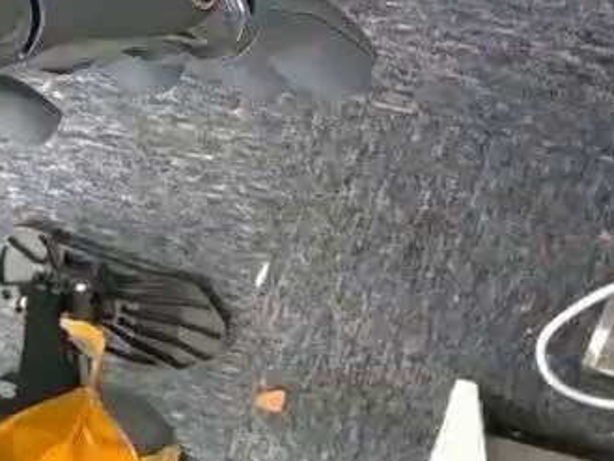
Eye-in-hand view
The spot at pixel (x=219, y=433) sits 791 mm from the camera.
The camera sees the spot at pixel (x=146, y=135) at a depth of 707 mm.
The depth of the spot at pixel (x=553, y=445) is 725 mm.
A string stretched from the spot at pixel (x=120, y=357) to the spot at pixel (x=146, y=135) would measure 225 mm.
The spot at pixel (x=432, y=359) lies at roughly 726 mm from the camera.
